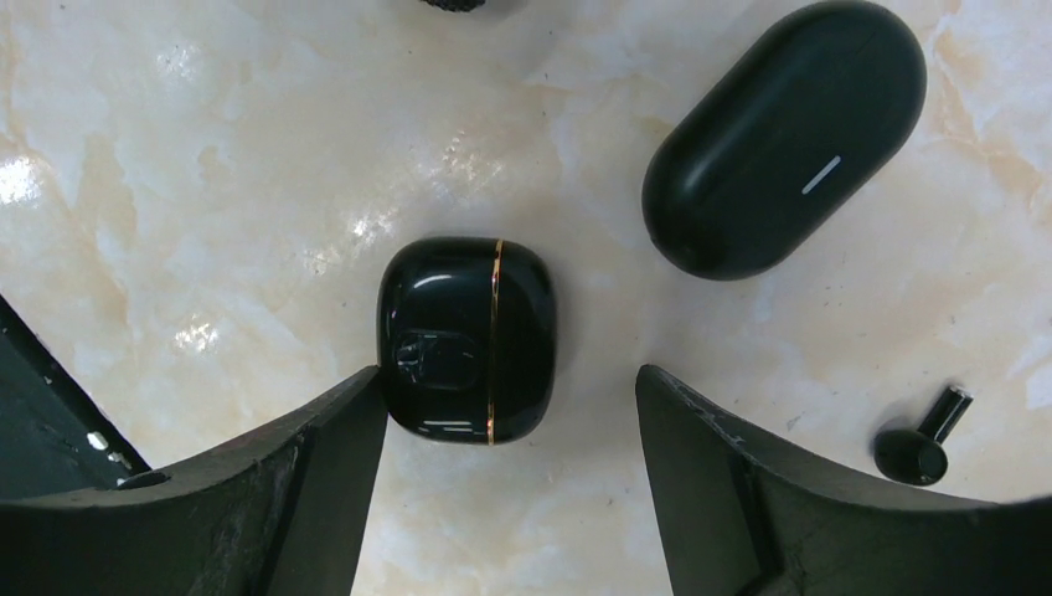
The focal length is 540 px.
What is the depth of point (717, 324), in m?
0.15
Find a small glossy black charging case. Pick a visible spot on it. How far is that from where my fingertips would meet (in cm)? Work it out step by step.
Where the fingertips would meet: at (512, 375), depth ≈ 14.9 cm
Small glossy black charging case: at (465, 317), depth ≈ 12.4 cm
Forward = object depth - fingertip depth = 12.4 - 14.9 = -2.5 cm
Right of the fingertips ≈ -1.0 cm
Down from the fingertips ≈ -1.7 cm
Total distance = sqrt(forward^2 + right^2 + down^2) = sqrt((-2.5)^2 + (-1.0)^2 + (-1.7)^2) = 3.2 cm
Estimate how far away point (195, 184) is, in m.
0.14
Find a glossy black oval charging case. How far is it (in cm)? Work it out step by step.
Pixel: (802, 123)
Edge pixels: (723, 79), (845, 201)
Size in the image = sqrt((845 - 723)^2 + (201 - 79)^2) = 173 px
Actual size ≈ 3.7 cm
Distance = focal length * actual size / size in the image = 540 * 3.7 / 173 = 11.5 cm
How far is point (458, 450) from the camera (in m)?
0.16
